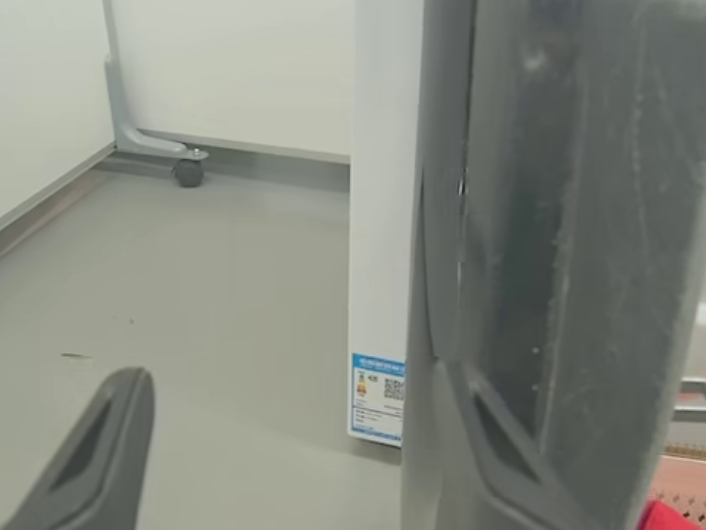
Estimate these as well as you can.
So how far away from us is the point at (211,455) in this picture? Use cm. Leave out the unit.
70.3
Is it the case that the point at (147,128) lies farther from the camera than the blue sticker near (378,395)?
yes
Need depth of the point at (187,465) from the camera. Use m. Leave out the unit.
0.688
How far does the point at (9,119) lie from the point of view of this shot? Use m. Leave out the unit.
1.065
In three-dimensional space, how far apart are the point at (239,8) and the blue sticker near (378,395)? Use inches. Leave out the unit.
27.8
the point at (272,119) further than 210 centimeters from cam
no
